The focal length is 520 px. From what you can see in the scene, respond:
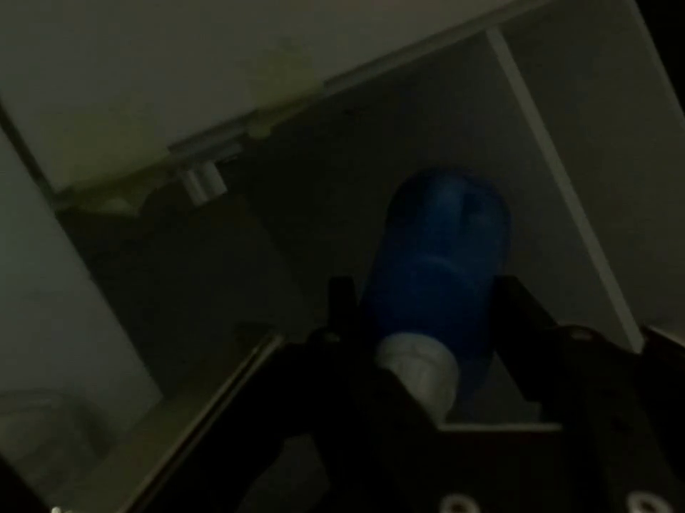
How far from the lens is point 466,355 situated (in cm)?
15.2

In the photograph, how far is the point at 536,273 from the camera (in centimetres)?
24.0

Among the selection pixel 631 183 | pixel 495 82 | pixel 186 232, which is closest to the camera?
pixel 495 82

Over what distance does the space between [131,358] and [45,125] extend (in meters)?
0.06

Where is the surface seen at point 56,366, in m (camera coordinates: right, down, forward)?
(-0.062, 0.024, 0.113)

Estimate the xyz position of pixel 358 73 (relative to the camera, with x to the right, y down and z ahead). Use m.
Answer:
(0.005, -0.062, 0.178)

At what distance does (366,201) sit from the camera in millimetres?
317

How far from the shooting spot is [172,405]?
0.10m

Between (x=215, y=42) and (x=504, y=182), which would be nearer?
(x=215, y=42)

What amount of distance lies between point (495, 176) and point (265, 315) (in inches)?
10.12

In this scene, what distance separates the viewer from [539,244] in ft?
0.77

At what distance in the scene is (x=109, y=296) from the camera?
37.9 centimetres

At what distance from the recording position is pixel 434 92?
24.2cm

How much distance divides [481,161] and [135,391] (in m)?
0.18

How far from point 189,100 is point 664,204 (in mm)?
251

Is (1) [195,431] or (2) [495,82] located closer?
(1) [195,431]

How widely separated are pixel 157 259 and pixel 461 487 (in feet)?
1.19

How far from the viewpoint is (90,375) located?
4.58 inches

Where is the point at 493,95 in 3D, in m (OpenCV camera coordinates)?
(0.064, -0.069, 0.223)

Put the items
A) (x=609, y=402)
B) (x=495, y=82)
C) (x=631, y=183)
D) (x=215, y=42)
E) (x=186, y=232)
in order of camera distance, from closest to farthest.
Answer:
(x=609, y=402)
(x=215, y=42)
(x=495, y=82)
(x=631, y=183)
(x=186, y=232)

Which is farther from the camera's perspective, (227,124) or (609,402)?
(227,124)

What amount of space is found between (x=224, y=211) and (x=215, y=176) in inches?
11.08

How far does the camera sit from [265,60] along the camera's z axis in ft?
0.50
